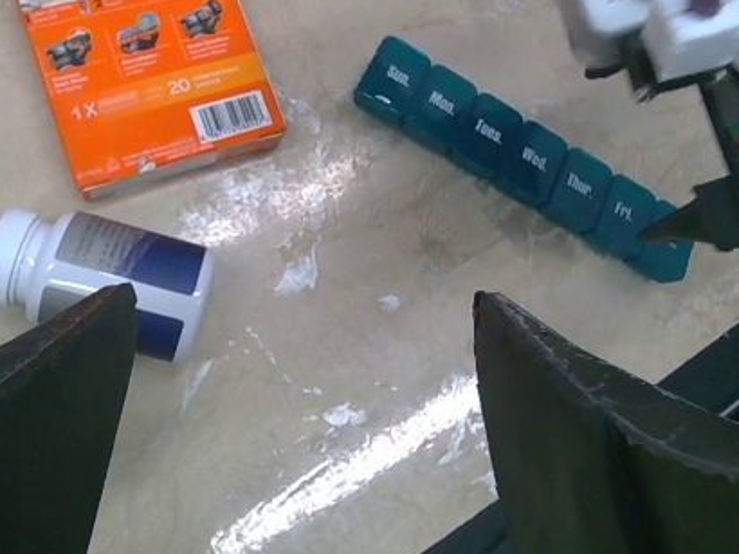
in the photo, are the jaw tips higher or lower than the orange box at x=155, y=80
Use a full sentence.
In the photo, the jaw tips appear lower than the orange box at x=155, y=80.
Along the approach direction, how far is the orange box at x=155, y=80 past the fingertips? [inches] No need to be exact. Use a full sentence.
Along the gripper's pointing direction, the orange box at x=155, y=80 lies ahead of the fingertips by 7 in.
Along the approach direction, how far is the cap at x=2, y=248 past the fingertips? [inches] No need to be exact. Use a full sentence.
Along the gripper's pointing direction, the cap at x=2, y=248 lies ahead of the fingertips by 3 in.
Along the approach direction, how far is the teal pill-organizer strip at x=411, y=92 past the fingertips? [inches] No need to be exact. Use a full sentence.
Along the gripper's pointing direction, the teal pill-organizer strip at x=411, y=92 lies ahead of the fingertips by 8 in.
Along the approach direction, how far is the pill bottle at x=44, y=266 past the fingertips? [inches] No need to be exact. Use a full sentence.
Along the gripper's pointing direction, the pill bottle at x=44, y=266 lies ahead of the fingertips by 3 in.
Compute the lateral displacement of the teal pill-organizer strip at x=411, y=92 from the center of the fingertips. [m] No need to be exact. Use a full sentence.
Relative to the jaws, the side-to-side position of the teal pill-organizer strip at x=411, y=92 is 0.05 m right.
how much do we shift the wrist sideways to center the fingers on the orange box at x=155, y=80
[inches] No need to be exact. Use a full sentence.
For the fingers to line up with the orange box at x=155, y=80, the hand should shift 3 in left.
